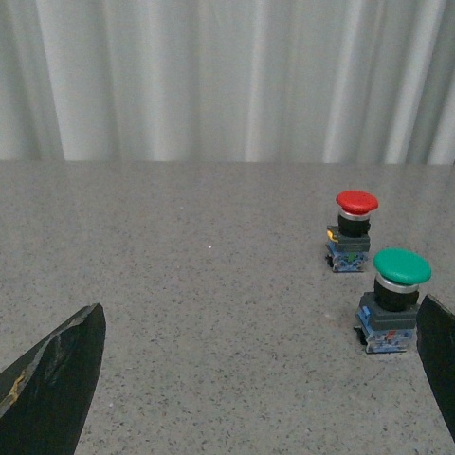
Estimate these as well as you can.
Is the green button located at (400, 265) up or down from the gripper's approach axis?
down
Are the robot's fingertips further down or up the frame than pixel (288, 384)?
up
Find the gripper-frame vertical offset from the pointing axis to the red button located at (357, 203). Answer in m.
down 0.083 metres
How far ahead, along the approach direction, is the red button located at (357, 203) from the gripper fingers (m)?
0.234 metres
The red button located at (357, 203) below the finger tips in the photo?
no
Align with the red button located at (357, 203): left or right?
right
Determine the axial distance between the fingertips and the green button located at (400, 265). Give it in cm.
13.5 centimetres
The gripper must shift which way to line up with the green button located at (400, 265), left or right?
right
